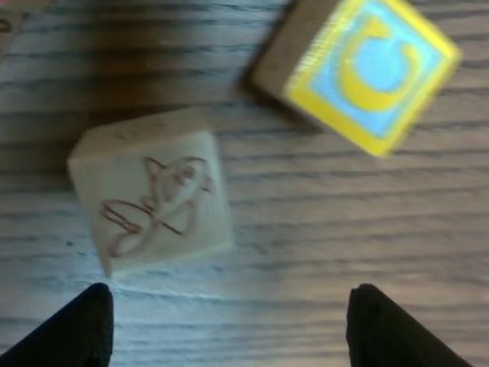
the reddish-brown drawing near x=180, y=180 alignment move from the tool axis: 0.01m left, 0.03m up
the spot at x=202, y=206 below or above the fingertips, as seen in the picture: above
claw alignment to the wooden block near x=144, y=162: 0.02m left, 0.04m up
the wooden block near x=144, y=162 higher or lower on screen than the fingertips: higher
